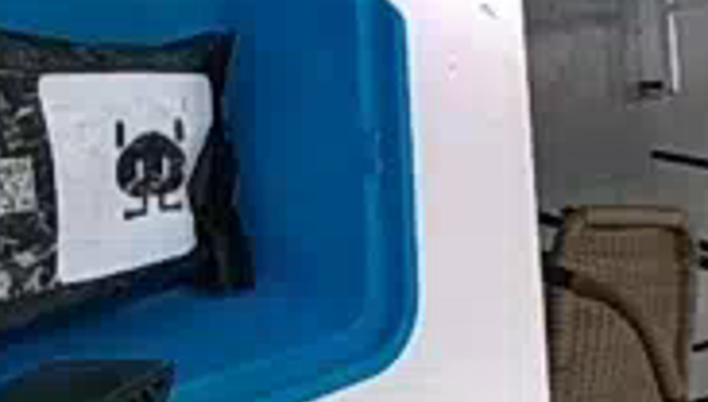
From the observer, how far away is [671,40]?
2066 millimetres

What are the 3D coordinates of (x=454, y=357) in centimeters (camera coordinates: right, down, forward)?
(5.1, 7.7, 42.0)

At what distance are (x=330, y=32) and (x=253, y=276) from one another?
0.09 meters

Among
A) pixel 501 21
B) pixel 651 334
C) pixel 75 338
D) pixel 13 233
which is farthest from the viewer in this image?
pixel 651 334

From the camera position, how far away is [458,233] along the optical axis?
423 millimetres

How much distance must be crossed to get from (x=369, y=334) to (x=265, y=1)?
0.12 m

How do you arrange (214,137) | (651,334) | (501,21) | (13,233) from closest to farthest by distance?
1. (13,233)
2. (214,137)
3. (501,21)
4. (651,334)

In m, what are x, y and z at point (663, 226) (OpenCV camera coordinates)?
(0.477, 0.039, 1.251)

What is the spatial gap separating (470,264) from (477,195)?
0.04 m

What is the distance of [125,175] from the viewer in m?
0.25

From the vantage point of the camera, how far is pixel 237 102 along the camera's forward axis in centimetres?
31.4

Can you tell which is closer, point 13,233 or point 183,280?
point 13,233

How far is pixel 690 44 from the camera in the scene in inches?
92.21

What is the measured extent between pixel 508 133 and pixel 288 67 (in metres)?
0.19

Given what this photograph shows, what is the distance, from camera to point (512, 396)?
451 millimetres

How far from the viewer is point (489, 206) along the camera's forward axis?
441 mm

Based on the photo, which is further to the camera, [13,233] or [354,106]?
[354,106]

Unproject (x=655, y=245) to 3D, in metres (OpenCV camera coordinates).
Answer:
(0.467, 0.069, 1.257)

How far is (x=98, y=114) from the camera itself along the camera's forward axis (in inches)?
9.45

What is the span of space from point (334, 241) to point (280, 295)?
0.099ft

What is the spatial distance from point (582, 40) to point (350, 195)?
1.78 m

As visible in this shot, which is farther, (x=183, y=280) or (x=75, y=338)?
(x=183, y=280)

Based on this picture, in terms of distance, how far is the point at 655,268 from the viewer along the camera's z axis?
1265mm
